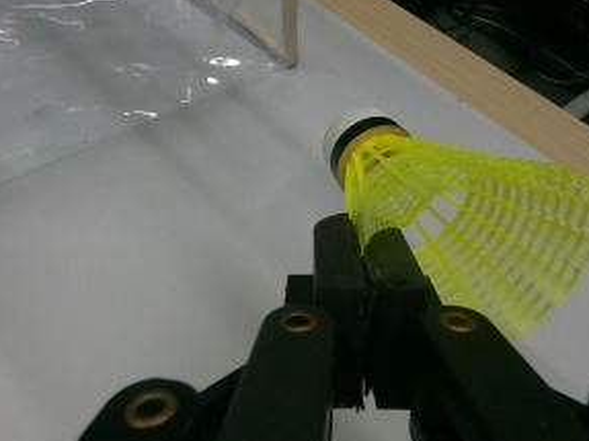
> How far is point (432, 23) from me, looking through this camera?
1545 millimeters
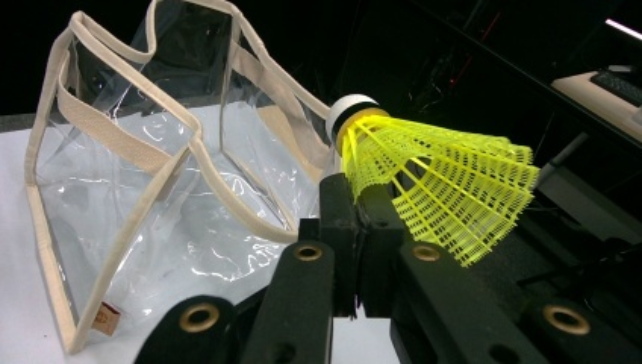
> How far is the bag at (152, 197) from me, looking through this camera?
232 millimeters
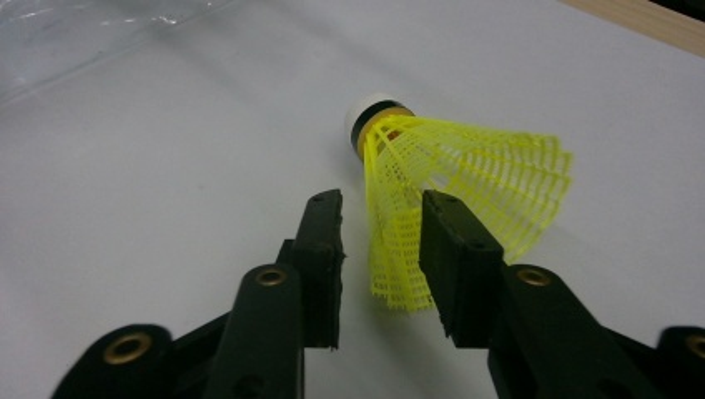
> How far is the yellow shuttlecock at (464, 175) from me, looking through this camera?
120 millimeters
